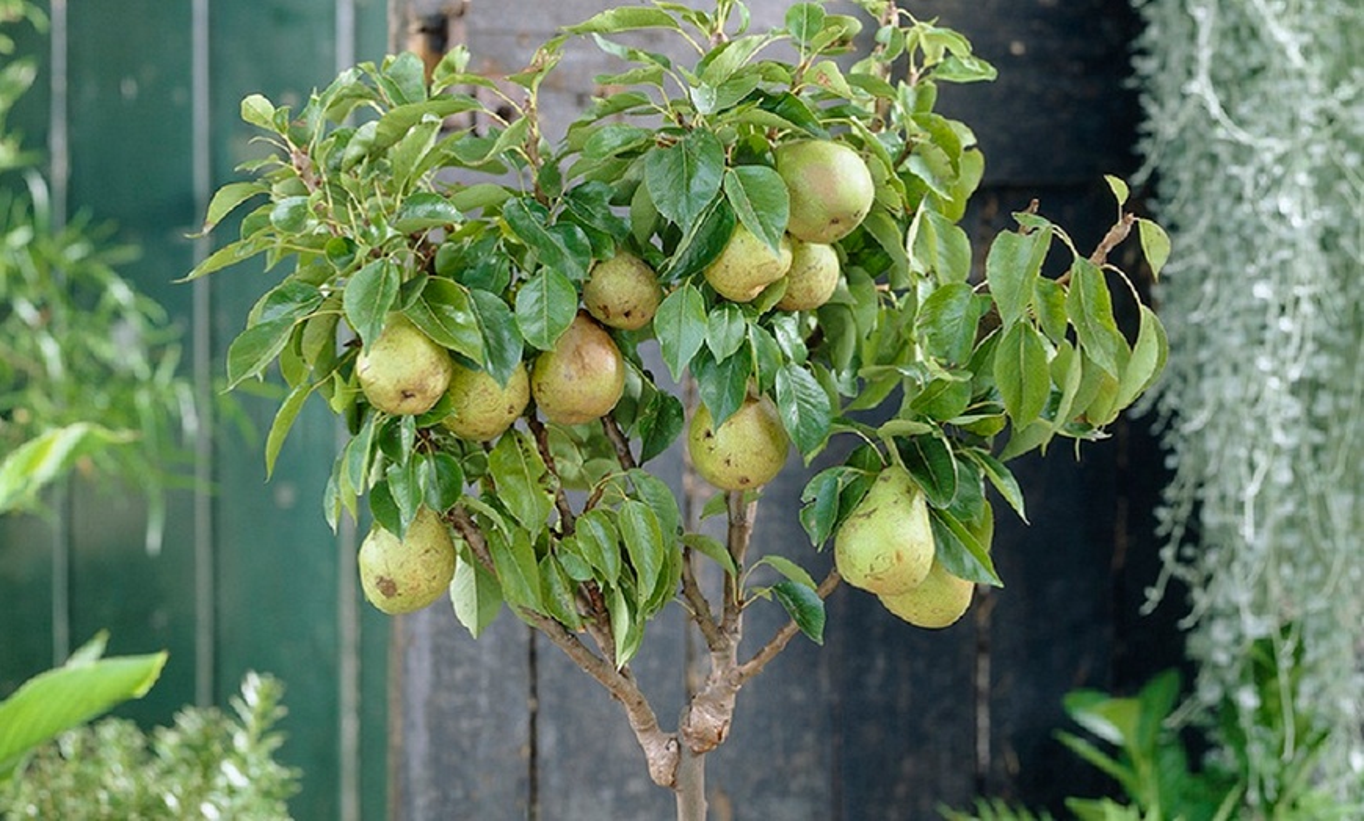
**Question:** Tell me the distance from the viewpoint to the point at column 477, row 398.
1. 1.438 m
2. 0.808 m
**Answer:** 1

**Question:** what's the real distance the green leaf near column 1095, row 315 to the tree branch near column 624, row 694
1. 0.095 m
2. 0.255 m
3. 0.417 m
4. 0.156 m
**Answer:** 3

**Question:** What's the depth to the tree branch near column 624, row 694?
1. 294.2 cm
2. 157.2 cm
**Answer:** 2

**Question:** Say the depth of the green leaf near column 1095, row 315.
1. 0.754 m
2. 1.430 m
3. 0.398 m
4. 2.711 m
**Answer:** 2

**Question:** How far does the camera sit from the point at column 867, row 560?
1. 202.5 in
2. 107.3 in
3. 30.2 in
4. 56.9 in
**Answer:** 4

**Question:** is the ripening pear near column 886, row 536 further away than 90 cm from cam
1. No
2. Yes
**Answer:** 2

